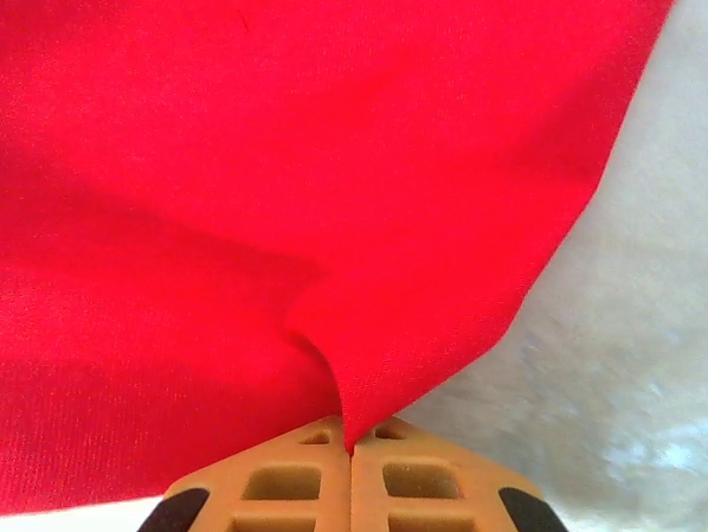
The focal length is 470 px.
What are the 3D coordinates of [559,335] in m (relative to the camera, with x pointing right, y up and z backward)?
(0.039, -0.013, -0.089)

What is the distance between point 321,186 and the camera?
0.094m

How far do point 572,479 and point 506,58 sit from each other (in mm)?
83

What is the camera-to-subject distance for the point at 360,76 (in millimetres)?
89

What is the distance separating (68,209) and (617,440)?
0.414 feet

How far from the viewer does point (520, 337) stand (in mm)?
91

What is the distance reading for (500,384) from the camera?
0.094 meters

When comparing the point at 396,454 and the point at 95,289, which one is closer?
the point at 396,454

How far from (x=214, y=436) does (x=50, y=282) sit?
0.051 m

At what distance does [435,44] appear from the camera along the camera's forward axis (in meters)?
0.086

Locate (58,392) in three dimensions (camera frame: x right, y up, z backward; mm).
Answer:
(-65, -28, -101)

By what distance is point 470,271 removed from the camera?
86 millimetres

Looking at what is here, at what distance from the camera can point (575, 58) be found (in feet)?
0.258

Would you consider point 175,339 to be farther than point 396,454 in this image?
Yes

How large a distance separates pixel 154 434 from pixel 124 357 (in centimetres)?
1.8

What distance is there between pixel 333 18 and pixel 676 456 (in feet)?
0.348

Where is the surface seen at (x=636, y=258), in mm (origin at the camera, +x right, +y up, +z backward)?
(51, 1, -83)

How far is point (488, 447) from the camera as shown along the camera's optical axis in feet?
0.321

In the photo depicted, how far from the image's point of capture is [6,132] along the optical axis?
10.6 cm

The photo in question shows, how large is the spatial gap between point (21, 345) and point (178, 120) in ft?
0.202
